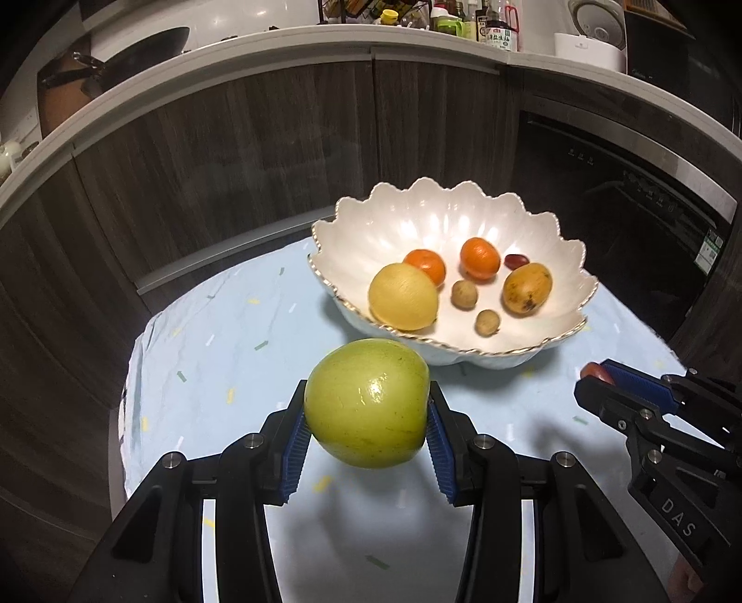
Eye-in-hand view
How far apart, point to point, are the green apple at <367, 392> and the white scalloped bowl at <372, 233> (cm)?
roughly 28.0 cm
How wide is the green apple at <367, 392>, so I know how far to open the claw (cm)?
roughly 4.1 cm
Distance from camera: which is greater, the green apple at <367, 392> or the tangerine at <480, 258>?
the tangerine
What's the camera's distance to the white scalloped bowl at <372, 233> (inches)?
roughly 13.2 in
